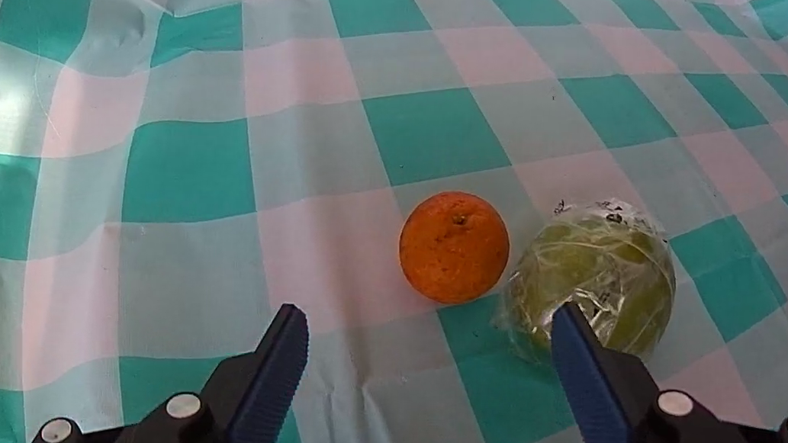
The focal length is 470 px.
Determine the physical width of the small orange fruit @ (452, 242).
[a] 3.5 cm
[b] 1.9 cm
[a]
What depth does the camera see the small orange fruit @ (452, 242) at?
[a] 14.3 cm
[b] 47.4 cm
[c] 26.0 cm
[a]
